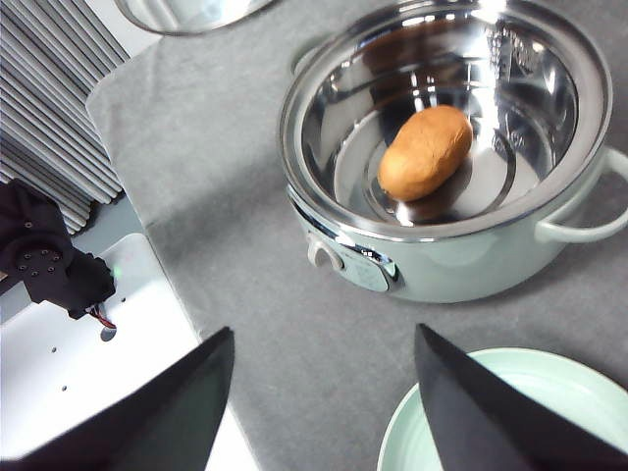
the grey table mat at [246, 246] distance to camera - 0.483 m.
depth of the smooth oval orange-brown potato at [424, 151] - 0.353 m.
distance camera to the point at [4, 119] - 1.263 m.
